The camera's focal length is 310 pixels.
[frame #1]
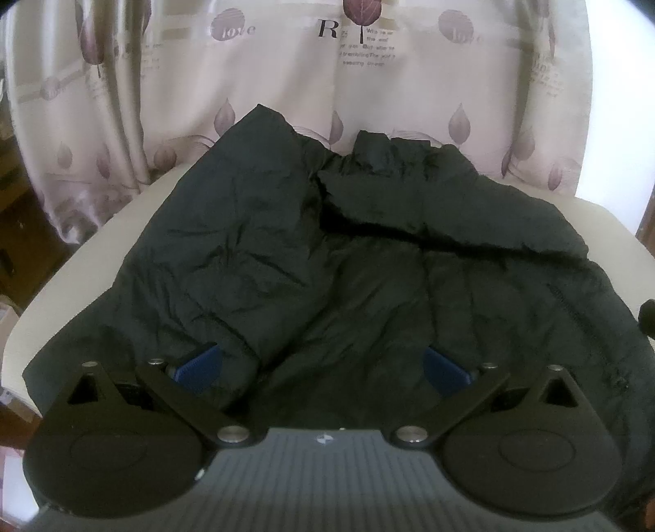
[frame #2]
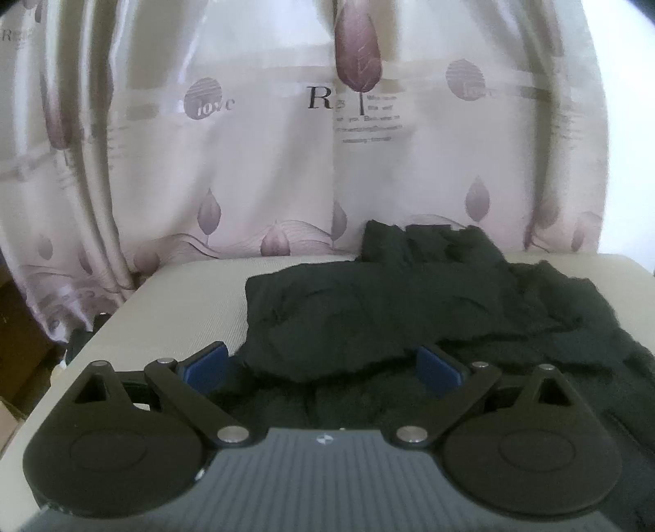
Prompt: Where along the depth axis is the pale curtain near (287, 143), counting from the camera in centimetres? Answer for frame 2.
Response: 49.1 cm.

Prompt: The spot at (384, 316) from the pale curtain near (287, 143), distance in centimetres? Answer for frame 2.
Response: 34.9 cm.

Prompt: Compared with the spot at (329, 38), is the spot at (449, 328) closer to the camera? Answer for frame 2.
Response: Yes.

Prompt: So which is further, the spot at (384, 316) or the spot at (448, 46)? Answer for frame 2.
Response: The spot at (448, 46).

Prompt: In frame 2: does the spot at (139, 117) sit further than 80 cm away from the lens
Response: No.

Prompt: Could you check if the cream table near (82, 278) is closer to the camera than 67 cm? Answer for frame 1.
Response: Yes.

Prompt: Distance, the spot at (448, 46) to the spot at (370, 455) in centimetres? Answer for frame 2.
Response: 57.1 cm.

